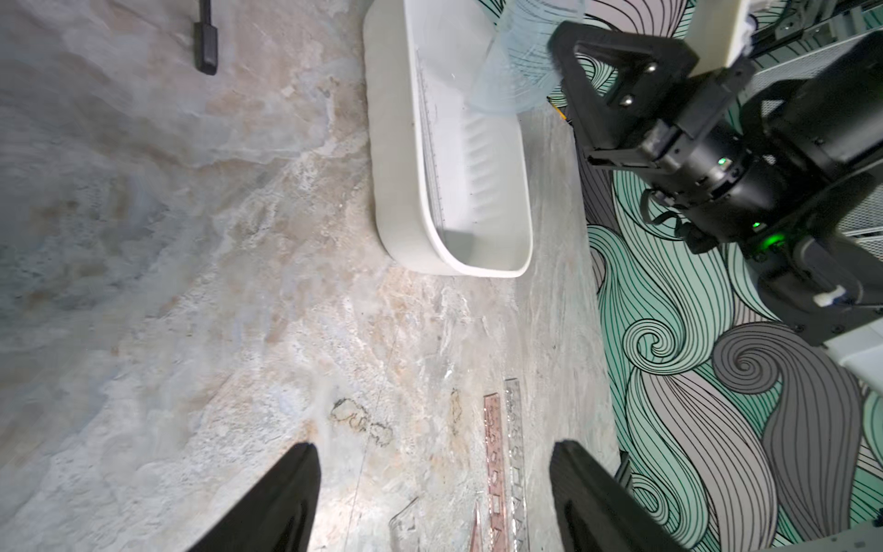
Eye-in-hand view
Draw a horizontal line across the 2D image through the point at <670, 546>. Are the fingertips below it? No.
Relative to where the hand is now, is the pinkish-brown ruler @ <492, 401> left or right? Right.
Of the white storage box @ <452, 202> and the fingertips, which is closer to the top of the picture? The white storage box @ <452, 202>.
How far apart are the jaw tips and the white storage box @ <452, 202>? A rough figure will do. 27 cm.
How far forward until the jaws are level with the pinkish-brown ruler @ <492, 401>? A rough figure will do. 18 cm.
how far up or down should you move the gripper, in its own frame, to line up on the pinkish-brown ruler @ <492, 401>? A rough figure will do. Down by 17 cm.
